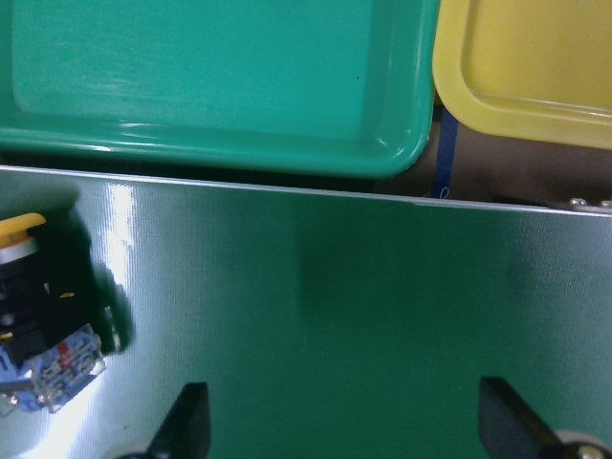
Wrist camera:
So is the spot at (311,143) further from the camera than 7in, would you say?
Yes
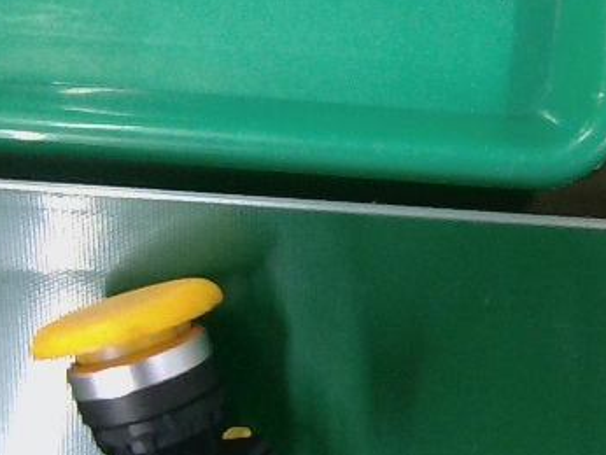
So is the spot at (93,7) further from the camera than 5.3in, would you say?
Yes
